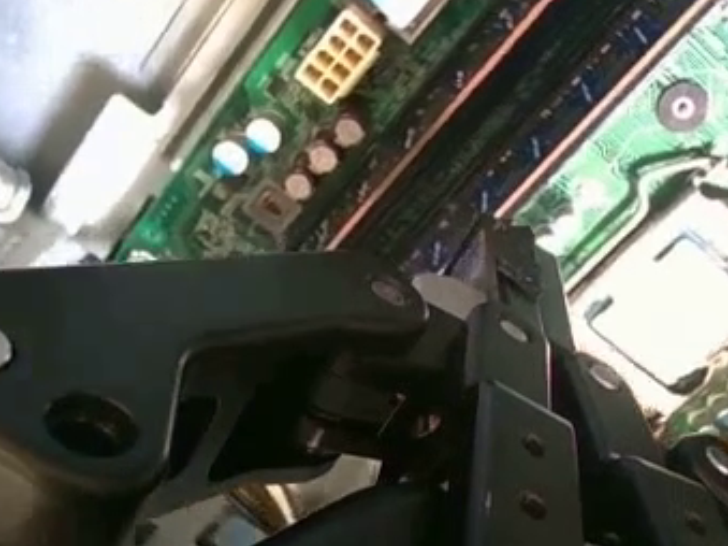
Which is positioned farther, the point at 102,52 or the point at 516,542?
the point at 102,52

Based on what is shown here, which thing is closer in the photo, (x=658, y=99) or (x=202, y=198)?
(x=658, y=99)

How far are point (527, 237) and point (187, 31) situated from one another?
0.106 m

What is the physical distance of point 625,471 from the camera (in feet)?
0.309

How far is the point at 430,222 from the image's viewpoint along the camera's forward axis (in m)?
0.201

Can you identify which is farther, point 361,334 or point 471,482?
point 361,334

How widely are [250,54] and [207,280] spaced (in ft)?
0.402

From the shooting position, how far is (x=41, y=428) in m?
0.069

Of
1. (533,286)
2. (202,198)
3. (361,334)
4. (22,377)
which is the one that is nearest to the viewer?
(22,377)

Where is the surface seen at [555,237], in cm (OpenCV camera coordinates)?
(4.8, -0.9, 20.7)

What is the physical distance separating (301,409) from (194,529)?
0.641 ft

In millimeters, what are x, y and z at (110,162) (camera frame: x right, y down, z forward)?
(-62, -27, 220)

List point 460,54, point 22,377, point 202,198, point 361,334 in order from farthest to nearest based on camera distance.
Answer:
1. point 202,198
2. point 460,54
3. point 361,334
4. point 22,377

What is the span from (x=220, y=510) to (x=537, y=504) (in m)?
0.214

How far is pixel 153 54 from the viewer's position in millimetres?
217

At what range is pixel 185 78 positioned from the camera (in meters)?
0.214

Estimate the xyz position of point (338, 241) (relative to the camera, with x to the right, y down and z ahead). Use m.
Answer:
(-0.005, -0.006, 0.179)

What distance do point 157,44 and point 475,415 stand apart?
0.156 metres

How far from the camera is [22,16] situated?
0.715 feet

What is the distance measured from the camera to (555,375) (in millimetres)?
122

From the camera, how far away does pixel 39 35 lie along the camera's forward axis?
0.720 feet

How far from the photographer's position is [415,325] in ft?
0.359
